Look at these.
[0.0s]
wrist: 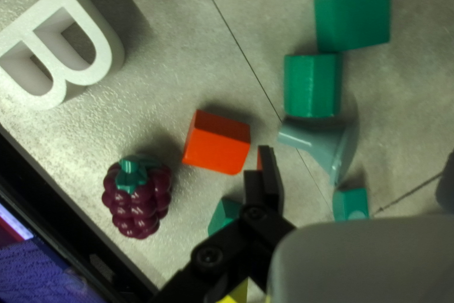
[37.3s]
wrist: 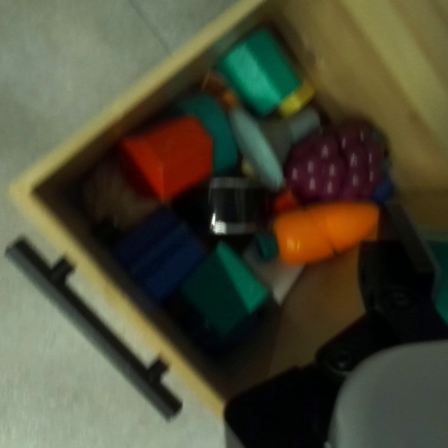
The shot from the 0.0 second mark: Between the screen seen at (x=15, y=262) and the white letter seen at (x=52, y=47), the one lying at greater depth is the screen.
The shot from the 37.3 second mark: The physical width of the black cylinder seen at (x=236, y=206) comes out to 4.1 cm.
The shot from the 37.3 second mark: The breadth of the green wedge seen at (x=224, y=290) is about 3.8 cm.
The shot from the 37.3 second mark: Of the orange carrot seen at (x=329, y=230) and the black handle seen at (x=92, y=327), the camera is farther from the orange carrot.
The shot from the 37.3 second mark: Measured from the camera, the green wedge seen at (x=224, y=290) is 29.3 cm away.
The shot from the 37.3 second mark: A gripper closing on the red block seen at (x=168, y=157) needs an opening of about 5.3 cm.
